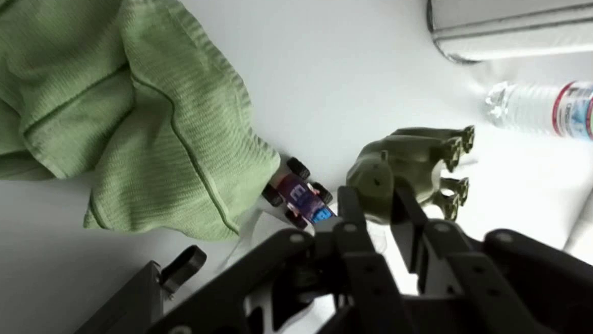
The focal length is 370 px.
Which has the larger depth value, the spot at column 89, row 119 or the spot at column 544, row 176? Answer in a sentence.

Out of the spot at column 89, row 119 and the spot at column 544, row 176, the one further from the camera is the spot at column 544, row 176.

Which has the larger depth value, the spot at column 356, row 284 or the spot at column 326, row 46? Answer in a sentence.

Out of the spot at column 356, row 284 and the spot at column 326, row 46, the one further from the camera is the spot at column 326, row 46.

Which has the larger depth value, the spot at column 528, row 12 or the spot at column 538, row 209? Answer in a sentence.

Out of the spot at column 528, row 12 and the spot at column 538, row 209, the one further from the camera is the spot at column 538, row 209.

